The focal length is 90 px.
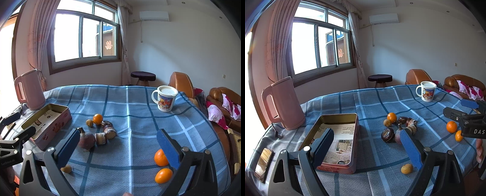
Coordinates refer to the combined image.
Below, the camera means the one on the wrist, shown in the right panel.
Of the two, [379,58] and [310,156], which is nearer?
[310,156]

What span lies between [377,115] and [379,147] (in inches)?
6.53

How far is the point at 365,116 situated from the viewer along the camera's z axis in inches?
14.93

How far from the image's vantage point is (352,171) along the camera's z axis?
0.533 feet

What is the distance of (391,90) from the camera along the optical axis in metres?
0.52

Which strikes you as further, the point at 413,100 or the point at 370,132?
the point at 413,100

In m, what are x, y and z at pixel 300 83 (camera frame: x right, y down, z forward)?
(-0.867, -0.271, 0.980)

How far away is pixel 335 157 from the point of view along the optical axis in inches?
8.27

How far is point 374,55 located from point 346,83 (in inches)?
47.47

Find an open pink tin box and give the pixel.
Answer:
[355,144]

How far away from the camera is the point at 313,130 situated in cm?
26.2

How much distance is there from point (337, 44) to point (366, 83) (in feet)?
4.46

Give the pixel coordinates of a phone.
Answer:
[264,163]

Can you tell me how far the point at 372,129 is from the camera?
0.31 m

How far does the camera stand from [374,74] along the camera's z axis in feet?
8.74

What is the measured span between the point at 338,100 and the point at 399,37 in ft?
8.30

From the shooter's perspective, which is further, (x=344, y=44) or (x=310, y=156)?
(x=344, y=44)

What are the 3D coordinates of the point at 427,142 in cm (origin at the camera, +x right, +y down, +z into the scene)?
(18.5, 11.6, 21.5)

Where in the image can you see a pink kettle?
(282, 104)

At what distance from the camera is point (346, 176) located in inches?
6.20
